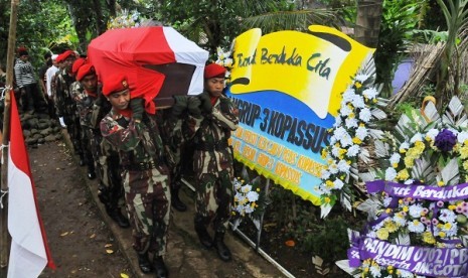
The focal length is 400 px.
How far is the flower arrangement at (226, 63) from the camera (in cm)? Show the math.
Edges: (231, 49), (229, 82)
True span ~ 33.7 cm
Span in pixels = sqrt((231 - 229)**2 + (82 - 49)**2) = 33 px
Depth = focal length * true span / span in pixels = 400 * 33.7 / 33 = 408.5 cm
